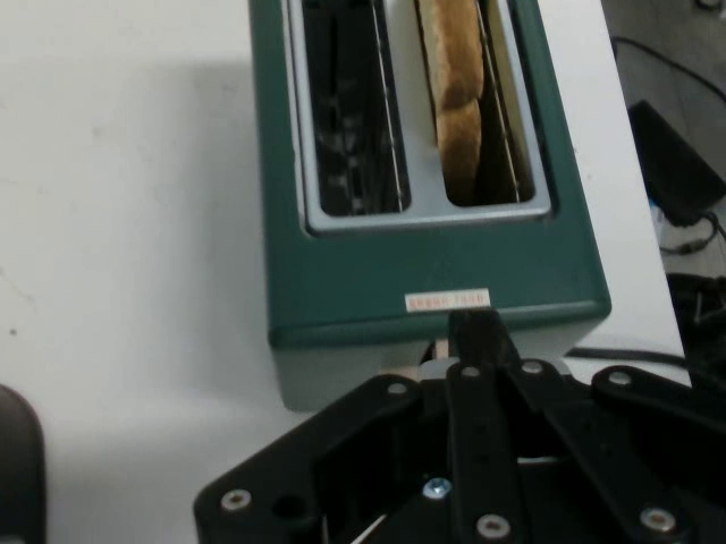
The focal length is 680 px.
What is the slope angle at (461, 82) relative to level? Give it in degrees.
75°
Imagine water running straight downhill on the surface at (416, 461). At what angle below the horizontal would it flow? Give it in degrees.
51°
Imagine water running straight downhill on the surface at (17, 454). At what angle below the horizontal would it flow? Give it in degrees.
78°
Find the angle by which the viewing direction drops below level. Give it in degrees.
68°
